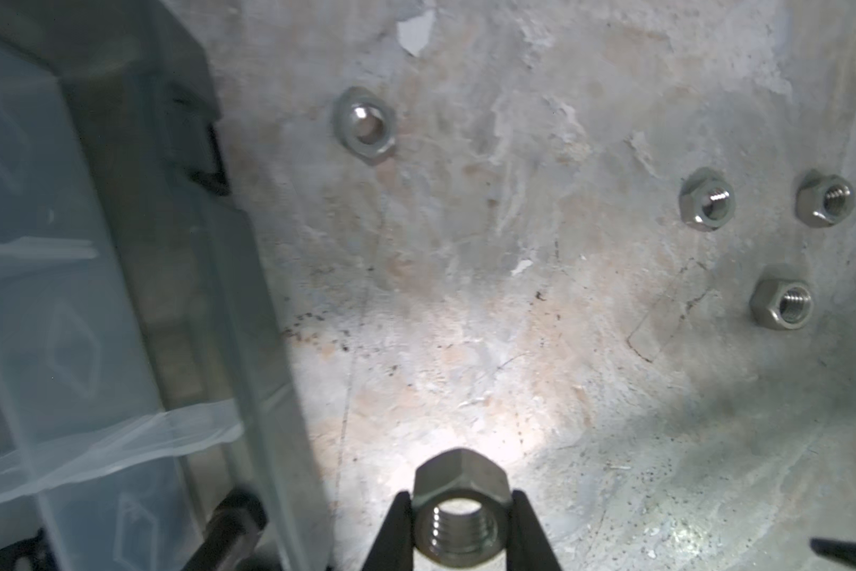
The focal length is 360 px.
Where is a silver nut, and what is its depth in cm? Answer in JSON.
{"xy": [460, 530], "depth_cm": 9.1}
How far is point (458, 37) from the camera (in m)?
0.17
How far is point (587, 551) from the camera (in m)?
0.20
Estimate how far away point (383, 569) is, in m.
0.07
